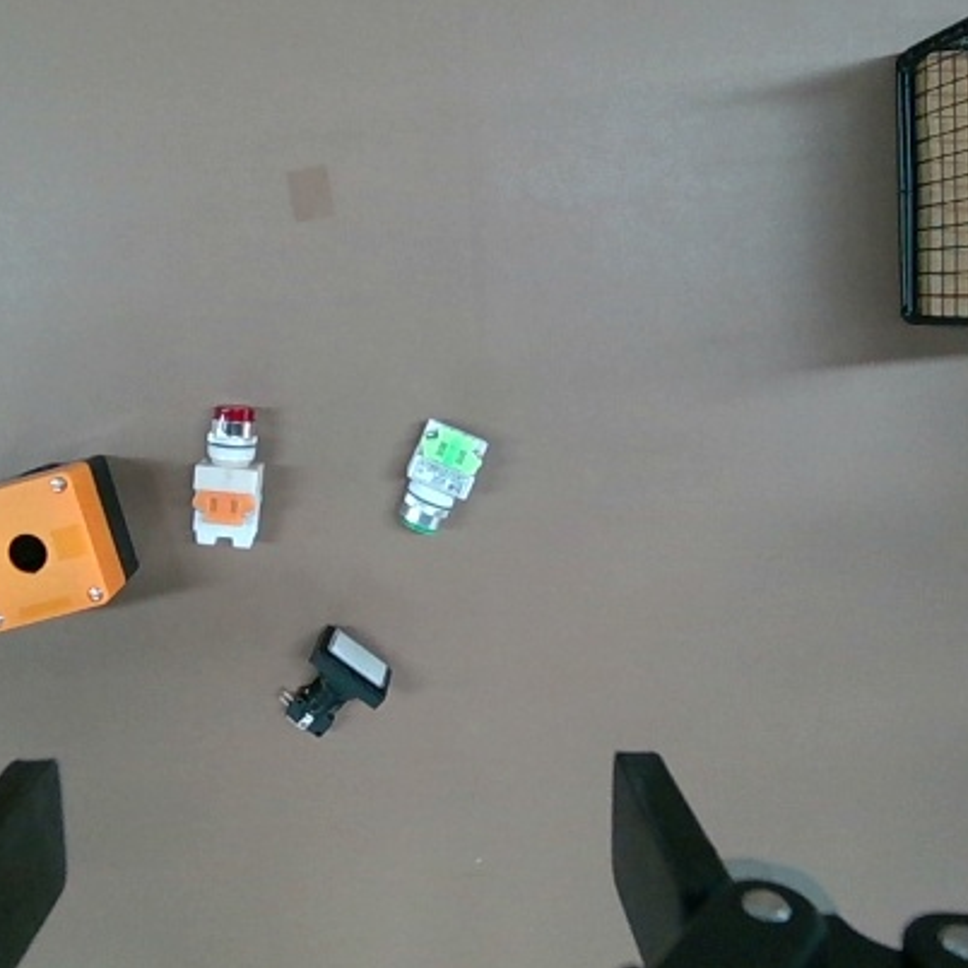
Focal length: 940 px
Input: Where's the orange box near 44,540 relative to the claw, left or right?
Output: left
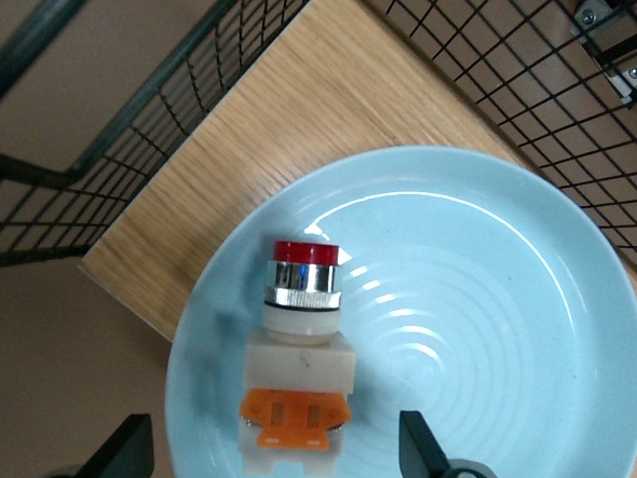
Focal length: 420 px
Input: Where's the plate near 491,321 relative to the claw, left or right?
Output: right
